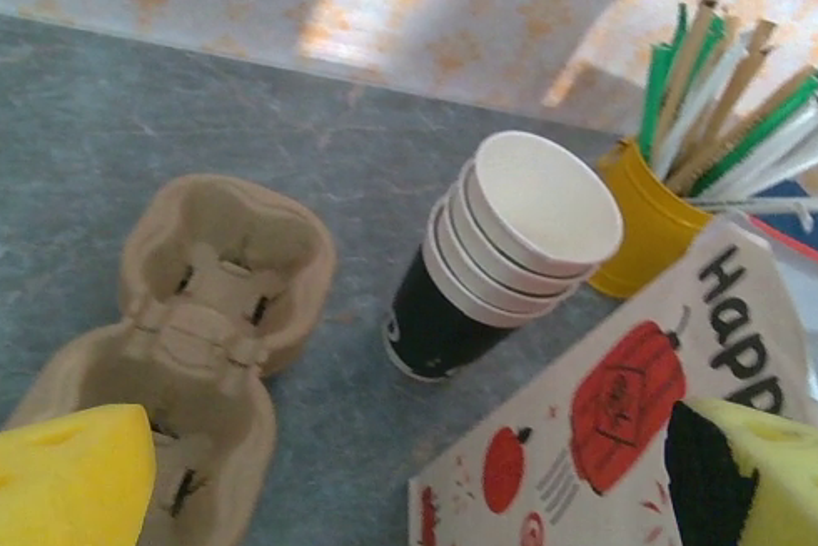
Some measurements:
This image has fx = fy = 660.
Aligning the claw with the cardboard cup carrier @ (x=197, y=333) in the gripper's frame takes 100 mm to the left and 126 mm down.
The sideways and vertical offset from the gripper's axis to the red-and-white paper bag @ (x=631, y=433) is 74 mm to the right and 92 mm down.
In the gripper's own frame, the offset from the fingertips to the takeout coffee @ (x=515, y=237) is 51 mm to the right, 83 mm down and 202 mm forward.
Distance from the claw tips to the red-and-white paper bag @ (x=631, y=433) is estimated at 148 mm.
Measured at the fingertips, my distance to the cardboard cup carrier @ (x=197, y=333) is 243 mm.
